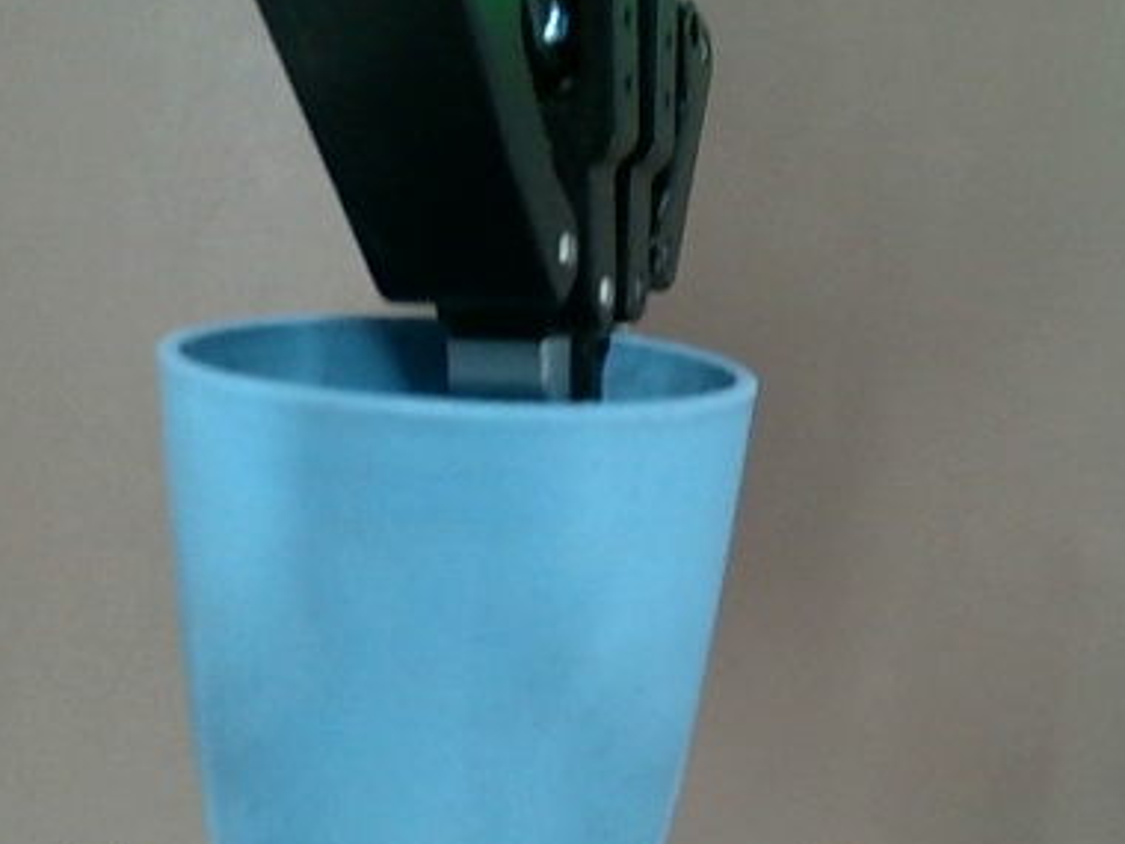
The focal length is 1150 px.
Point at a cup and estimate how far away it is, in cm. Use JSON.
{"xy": [451, 596], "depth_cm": 16.5}
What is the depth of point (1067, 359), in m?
0.55
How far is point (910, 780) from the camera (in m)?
0.53
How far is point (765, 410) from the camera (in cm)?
52.8
